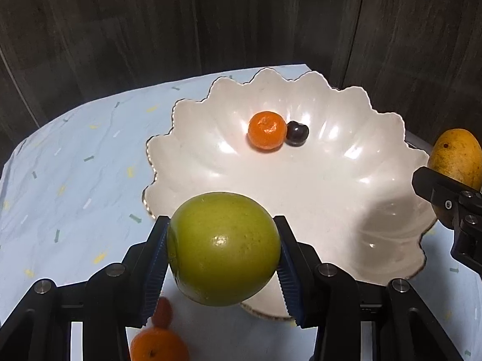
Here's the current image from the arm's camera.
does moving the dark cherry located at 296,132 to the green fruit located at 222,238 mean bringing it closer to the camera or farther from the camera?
closer
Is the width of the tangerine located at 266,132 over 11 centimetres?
no
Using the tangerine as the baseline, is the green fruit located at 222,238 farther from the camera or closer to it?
closer
